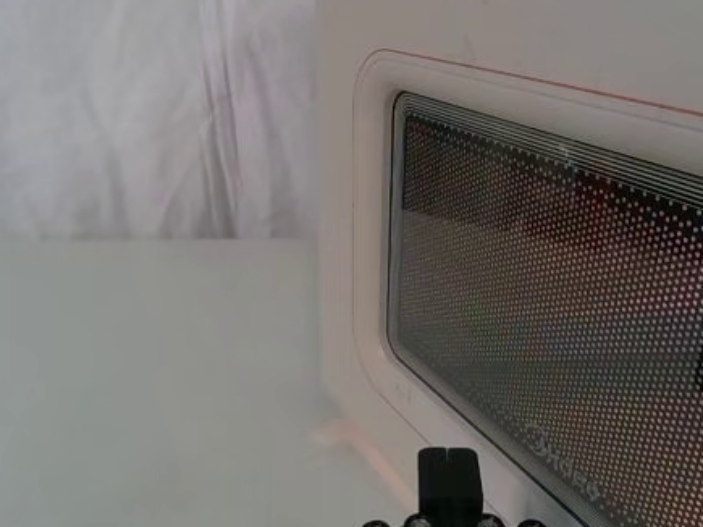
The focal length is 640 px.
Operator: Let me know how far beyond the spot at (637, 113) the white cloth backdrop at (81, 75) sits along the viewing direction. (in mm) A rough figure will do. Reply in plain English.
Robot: The white cloth backdrop at (81, 75) is farther by 495 mm.
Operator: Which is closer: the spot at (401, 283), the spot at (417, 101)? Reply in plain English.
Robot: The spot at (417, 101) is in front.
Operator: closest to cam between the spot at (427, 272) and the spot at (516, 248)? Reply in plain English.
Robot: The spot at (516, 248).
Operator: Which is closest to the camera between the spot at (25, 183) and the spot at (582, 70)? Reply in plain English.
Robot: The spot at (582, 70), by the look of it.
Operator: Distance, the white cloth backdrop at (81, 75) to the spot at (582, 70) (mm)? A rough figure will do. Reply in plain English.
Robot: Close to 598 mm.
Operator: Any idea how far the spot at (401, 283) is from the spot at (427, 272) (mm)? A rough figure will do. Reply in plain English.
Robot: Roughly 22 mm.
